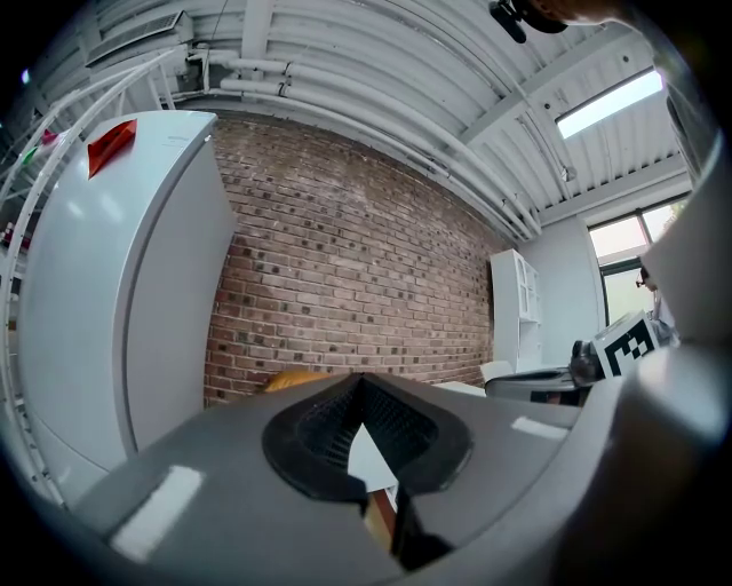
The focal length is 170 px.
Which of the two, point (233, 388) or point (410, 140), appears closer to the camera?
point (233, 388)

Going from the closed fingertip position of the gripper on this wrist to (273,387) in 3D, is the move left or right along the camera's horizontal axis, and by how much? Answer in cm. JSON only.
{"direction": "left", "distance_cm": 35.7}

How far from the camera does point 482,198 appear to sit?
167.1cm

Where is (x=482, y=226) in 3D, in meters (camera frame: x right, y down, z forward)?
(1.483, -0.813, 1.848)

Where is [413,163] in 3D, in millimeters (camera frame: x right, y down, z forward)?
(486, -1253, 1435)

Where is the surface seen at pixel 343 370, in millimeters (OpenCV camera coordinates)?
(-109, 431, 882)

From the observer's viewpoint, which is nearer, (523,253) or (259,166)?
(259,166)

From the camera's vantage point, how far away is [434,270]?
1286 mm

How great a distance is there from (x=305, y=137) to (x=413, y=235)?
1.117 meters

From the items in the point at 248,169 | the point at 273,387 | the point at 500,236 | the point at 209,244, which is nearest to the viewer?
the point at 209,244

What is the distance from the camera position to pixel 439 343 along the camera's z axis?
120.1 centimetres

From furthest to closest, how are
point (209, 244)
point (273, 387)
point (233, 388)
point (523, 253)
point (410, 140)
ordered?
point (523, 253) → point (410, 140) → point (233, 388) → point (273, 387) → point (209, 244)

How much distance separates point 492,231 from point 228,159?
9.425 ft

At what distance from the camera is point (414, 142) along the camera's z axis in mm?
1132

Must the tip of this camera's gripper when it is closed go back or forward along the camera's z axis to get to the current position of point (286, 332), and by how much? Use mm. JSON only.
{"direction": "forward", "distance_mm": 684}

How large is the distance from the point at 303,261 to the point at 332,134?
115.5 cm

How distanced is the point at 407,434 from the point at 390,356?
101.4 centimetres

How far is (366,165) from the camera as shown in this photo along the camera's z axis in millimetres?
1196

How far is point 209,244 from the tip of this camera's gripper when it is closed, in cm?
70.7

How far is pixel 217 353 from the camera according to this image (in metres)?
0.640

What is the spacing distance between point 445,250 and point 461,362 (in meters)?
0.973

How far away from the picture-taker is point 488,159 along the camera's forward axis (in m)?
1.467

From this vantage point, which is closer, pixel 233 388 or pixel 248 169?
pixel 233 388

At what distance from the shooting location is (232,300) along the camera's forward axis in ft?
2.322

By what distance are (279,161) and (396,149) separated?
3.504 feet

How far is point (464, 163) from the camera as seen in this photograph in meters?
1.360

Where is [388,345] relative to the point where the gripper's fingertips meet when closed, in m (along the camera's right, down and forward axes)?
(0.141, 0.278, 0.908)
